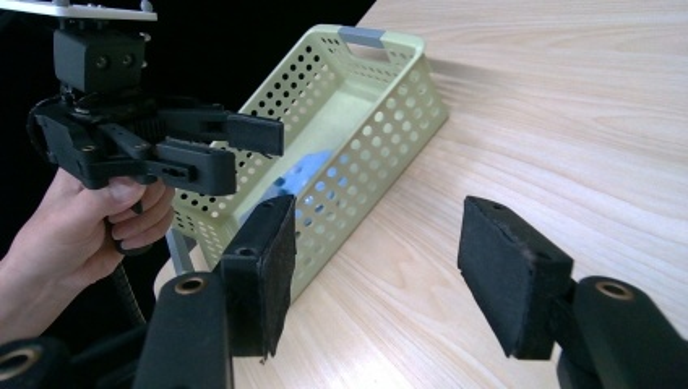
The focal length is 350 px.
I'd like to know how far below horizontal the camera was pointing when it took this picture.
42 deg
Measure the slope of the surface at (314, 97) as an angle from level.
86 deg
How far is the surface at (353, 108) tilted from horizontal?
0 deg
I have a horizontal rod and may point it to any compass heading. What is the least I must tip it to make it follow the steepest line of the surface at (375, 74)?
83 deg
